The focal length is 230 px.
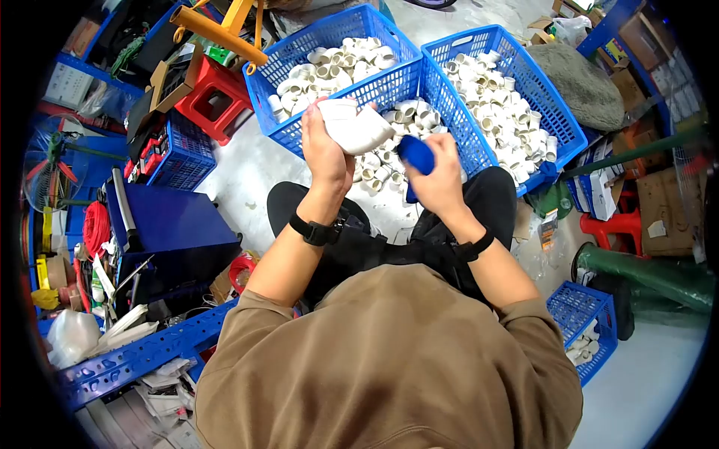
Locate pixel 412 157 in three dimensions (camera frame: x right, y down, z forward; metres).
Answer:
(0.062, -0.097, 0.341)

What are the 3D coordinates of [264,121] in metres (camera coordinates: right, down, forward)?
(-0.429, -0.401, 0.793)

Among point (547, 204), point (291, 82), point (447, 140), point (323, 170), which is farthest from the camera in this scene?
point (547, 204)

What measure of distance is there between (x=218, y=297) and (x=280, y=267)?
111.5 cm

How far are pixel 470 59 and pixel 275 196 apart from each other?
108.5cm

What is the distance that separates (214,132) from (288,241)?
124.4cm

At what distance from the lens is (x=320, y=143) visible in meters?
0.279

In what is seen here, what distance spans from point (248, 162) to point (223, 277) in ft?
2.284

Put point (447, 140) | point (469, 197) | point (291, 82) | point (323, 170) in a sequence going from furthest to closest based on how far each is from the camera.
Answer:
point (291, 82) → point (469, 197) → point (447, 140) → point (323, 170)

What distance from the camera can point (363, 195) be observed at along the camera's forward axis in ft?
3.731

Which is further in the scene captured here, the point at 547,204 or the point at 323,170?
the point at 547,204

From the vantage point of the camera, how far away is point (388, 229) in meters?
1.125

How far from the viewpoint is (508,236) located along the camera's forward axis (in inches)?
20.70

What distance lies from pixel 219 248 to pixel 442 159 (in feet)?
4.396

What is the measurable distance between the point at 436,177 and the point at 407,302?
19.4 cm

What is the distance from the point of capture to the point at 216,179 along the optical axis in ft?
4.035

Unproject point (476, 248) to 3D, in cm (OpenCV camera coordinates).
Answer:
(17.3, 4.5, 35.2)

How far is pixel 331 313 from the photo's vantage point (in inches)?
12.36

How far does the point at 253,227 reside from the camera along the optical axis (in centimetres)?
119.9

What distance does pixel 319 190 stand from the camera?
310mm

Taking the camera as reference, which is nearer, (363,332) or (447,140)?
(363,332)

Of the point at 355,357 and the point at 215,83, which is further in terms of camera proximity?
the point at 215,83

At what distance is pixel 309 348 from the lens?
0.226 m
